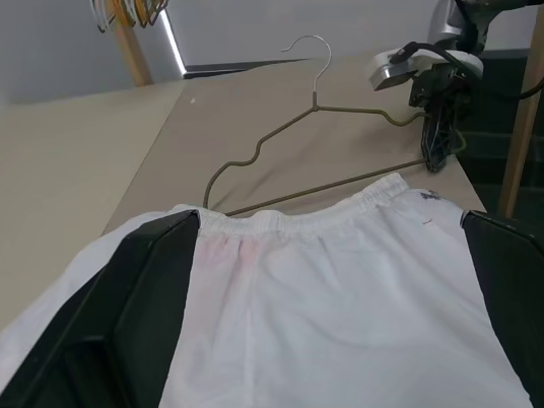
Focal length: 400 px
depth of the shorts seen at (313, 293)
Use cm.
29.9

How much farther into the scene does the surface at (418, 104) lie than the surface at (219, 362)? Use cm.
16.7

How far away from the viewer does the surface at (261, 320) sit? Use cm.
28.8

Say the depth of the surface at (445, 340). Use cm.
25.4

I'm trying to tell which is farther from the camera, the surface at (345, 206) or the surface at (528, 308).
surface at (345, 206)

